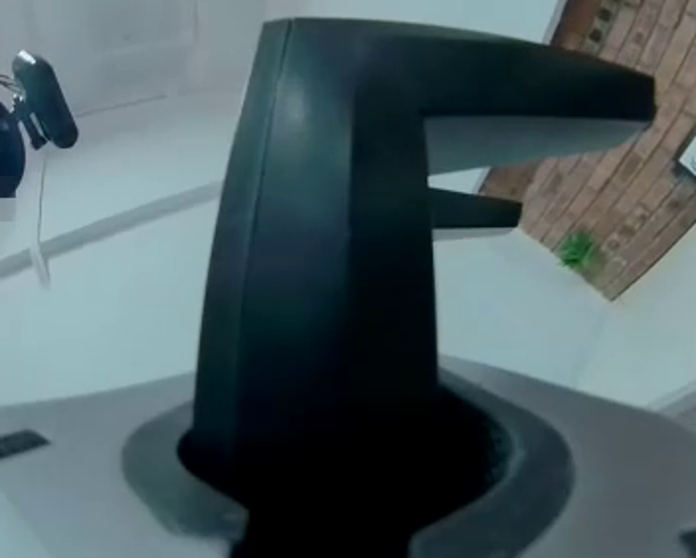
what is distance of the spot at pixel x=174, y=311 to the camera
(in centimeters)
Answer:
84.6 cm.
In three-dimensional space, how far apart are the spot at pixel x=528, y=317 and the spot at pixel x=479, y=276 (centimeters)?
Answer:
20.7 cm.
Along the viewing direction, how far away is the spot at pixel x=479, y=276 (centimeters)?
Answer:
96.4 cm.
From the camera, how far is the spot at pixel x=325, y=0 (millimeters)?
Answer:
1032 mm.
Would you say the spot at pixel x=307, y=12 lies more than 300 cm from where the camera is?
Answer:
No.
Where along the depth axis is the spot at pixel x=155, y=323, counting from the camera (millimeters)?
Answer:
811 mm.
